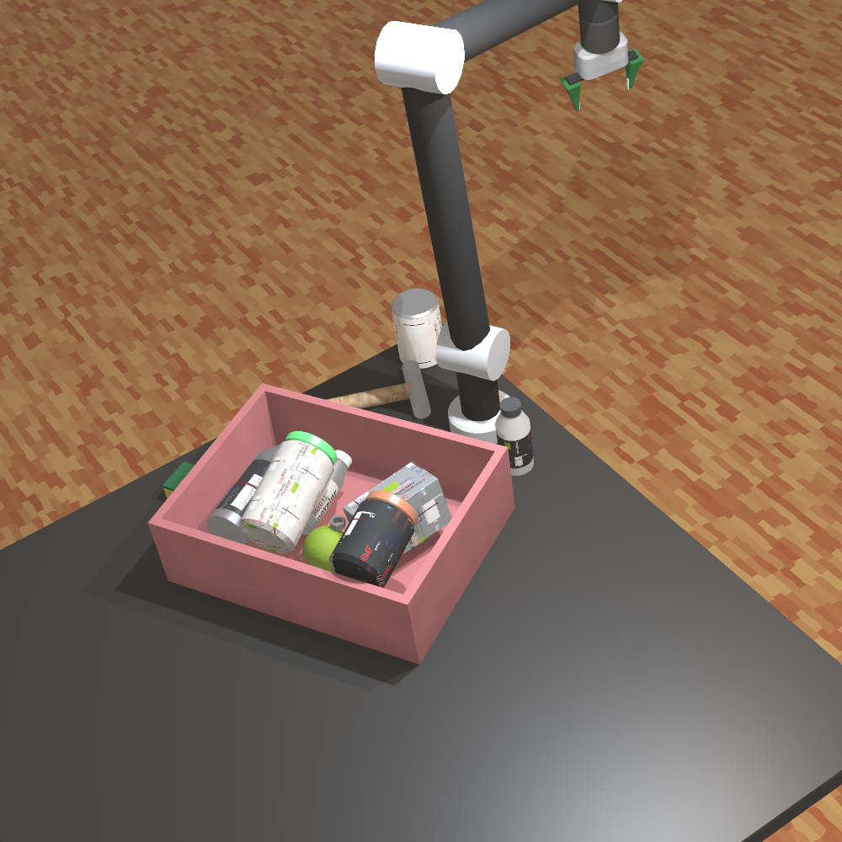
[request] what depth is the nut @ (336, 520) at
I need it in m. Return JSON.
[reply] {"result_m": 2.11}
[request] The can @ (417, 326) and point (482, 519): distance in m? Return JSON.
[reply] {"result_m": 0.41}
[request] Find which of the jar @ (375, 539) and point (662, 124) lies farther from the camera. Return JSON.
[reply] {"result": "point (662, 124)"}
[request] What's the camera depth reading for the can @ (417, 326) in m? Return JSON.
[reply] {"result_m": 2.36}
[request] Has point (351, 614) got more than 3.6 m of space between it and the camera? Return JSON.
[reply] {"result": false}
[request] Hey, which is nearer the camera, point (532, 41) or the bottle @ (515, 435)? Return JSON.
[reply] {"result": "bottle @ (515, 435)"}
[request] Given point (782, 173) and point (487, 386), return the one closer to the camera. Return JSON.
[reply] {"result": "point (487, 386)"}
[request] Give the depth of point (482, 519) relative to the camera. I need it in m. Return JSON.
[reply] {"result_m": 2.08}
